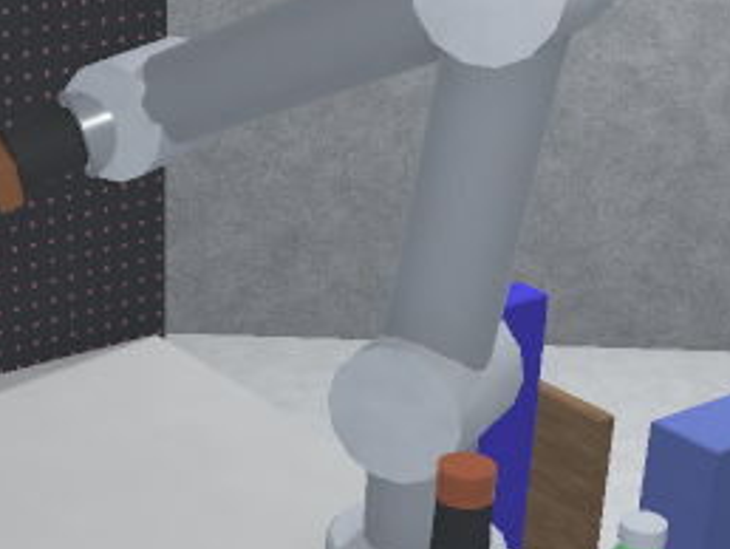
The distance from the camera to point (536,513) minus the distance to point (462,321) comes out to 1.59 metres.
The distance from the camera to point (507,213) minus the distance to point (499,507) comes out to -1.30 metres.
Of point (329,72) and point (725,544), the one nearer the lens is point (329,72).
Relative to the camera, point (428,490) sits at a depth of 1.25 metres.
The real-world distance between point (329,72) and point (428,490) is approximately 0.32 metres.
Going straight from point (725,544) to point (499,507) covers 0.42 metres.
